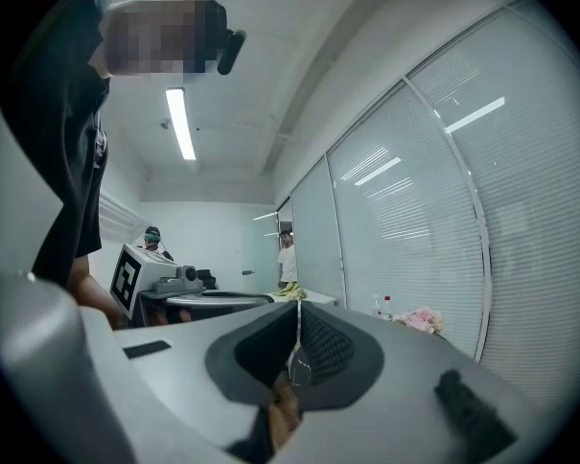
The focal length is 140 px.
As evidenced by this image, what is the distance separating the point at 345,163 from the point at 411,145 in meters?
0.682

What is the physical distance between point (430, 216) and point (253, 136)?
121.61 inches

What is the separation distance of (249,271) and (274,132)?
107.67 inches

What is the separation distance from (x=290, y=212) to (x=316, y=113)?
1.679m

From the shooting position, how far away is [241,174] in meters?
3.452

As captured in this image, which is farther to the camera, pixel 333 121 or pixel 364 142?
pixel 333 121

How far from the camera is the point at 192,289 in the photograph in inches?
6.79

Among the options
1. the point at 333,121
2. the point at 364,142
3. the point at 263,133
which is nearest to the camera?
the point at 364,142

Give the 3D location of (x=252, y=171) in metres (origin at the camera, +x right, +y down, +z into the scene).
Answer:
(-0.988, -1.588, 3.580)

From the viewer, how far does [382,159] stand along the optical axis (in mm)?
924

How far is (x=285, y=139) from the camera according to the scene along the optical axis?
8.620 ft

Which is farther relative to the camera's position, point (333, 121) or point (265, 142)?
point (265, 142)

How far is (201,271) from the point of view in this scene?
2.548m

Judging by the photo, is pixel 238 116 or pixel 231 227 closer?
pixel 238 116

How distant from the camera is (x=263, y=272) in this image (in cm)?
305.7

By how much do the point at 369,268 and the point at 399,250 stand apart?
310 millimetres

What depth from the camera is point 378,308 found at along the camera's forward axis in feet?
2.474

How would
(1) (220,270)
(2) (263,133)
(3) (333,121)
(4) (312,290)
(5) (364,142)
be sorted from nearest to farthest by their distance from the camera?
(5) (364,142) → (3) (333,121) → (4) (312,290) → (2) (263,133) → (1) (220,270)

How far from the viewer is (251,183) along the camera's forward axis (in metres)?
3.489

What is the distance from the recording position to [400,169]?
2.628 feet

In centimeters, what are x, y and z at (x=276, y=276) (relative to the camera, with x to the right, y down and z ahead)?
(-30.1, 98.7, 313.1)

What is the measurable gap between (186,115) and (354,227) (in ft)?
7.477

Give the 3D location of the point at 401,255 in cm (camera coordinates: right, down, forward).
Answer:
(75.6, 16.4, 82.8)
